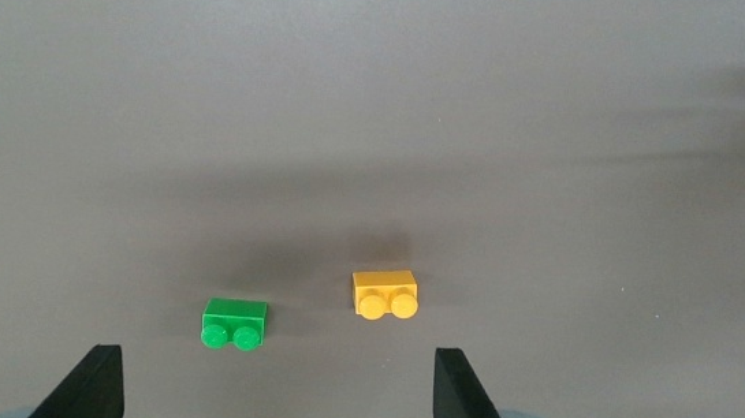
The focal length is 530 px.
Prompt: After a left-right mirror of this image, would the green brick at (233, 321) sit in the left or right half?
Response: right

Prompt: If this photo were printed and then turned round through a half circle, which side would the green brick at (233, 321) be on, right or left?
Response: right

